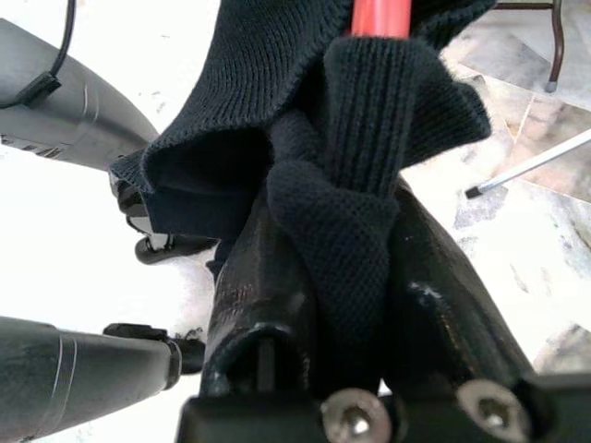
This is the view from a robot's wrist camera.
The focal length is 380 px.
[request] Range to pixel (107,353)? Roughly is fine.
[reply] Approximately 33cm.
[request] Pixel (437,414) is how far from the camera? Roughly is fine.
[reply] Its depth is about 6cm.
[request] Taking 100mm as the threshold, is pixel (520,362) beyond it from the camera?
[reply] No
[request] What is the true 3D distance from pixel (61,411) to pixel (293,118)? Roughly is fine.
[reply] My estimate is 32cm.
